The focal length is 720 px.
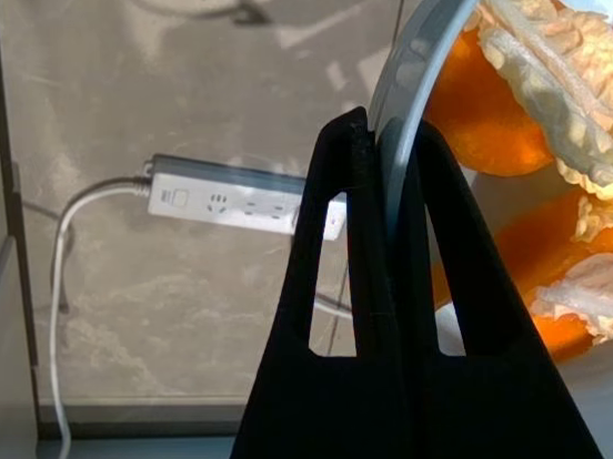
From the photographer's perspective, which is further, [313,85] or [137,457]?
[137,457]

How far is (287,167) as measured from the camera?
2.551 feet

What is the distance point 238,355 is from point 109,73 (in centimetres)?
43.0

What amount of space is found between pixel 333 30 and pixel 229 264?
0.312 m

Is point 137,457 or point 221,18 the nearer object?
point 221,18

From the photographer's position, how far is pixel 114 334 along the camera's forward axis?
91.0 centimetres

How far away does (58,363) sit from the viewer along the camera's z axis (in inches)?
36.60

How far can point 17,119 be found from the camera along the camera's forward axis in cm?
70.7

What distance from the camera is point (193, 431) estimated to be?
1046mm

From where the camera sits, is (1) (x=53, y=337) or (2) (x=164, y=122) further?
(1) (x=53, y=337)

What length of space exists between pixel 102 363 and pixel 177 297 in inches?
5.88

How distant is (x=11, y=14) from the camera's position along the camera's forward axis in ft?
2.103

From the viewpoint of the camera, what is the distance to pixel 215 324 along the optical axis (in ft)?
3.016

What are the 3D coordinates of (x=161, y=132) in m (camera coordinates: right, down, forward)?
(-0.149, -0.100, 0.734)

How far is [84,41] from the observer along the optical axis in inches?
26.18

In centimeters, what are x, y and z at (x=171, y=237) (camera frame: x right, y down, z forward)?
(-15.3, 0.8, 82.1)

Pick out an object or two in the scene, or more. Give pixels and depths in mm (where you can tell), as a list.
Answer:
- grey tiled floor (139, 51): 677 mm
- white power strip (234, 196): 758 mm
- scraps (605, 184)

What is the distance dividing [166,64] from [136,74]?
0.031 m
